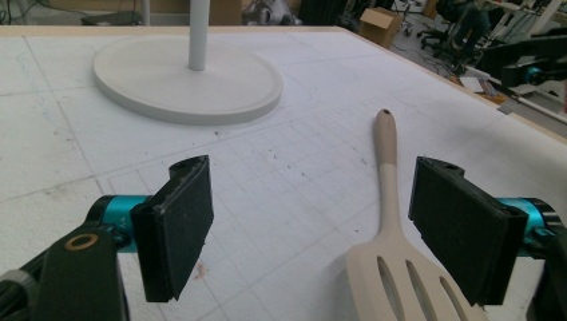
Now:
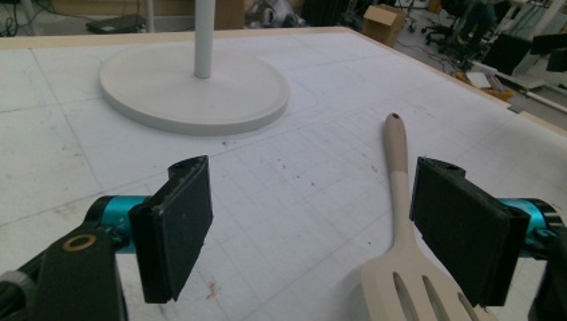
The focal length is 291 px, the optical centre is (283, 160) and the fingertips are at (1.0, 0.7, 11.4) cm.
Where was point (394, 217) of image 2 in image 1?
[382, 207]
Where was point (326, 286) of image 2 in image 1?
[313, 270]
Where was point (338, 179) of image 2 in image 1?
[328, 170]
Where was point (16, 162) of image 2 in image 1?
[6, 145]
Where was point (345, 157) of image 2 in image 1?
[336, 149]
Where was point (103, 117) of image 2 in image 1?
[96, 104]
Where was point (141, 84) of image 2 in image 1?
[134, 74]
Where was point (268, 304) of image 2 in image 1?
[254, 285]
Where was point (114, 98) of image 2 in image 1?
[107, 86]
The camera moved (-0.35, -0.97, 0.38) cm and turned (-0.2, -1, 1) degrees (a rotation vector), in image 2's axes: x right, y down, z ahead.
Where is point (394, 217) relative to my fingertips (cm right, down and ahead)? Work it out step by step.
Same point in image 1: (382, 207)
Lens distortion: small
With the camera's turn undone = (382, 207) rotated by (0.2, 1, -1) degrees = (388, 204)
Shift in y = 204 - 217 = -13 px
Pixels from centre = 204 - 160 = 44 px
Depth = (focal length × move down - pixels from centre × move ahead) / shift = (291 × (-0.97) - 44 × 0.38) / (-13) = (-282.27 - 16.72) / (-13) = -298.99 / (-13) = 23.0 cm
Right of the camera = (x - centre x) × depth / focal length = (394 - 283) × 23.0 / 291 = 8.8 cm
Down from the camera = (y - centre y) × depth / focal length = (217 - 160) × 23.0 / 291 = 4.5 cm
Offset = (right, down, depth) - fingertips = (8.8, 4.5, 23.0) - (1.0, 0.7, 11.4) = (7.8, 3.8, 11.6) cm
Between the fingers? no
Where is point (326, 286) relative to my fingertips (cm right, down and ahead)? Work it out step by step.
Same point in image 1: (313, 270)
Lens distortion: small
With the camera's turn undone = (313, 270) rotated by (0.2, 1, -1) degrees = (320, 268)
Shift in y = 268 - 286 = -18 px
Pixels from centre = 268 - 160 = 108 px
Depth = (focal length × move down - pixels from centre × move ahead) / shift = (291 × (-0.97) - 108 × 0.38) / (-18) = (-282.27 - 41.04) / (-18) = -323.31 / (-18) = 18.0 cm
Right of the camera = (x - centre x) × depth / focal length = (326 - 283) × 18.0 / 291 = 2.7 cm
Down from the camera = (y - centre y) × depth / focal length = (286 - 160) × 18.0 / 291 = 7.8 cm
Offset = (right, down, depth) - fingertips = (2.7, 7.8, 18.0) - (1.0, 0.7, 11.4) = (1.7, 7.1, 6.6) cm
Between the fingers? no
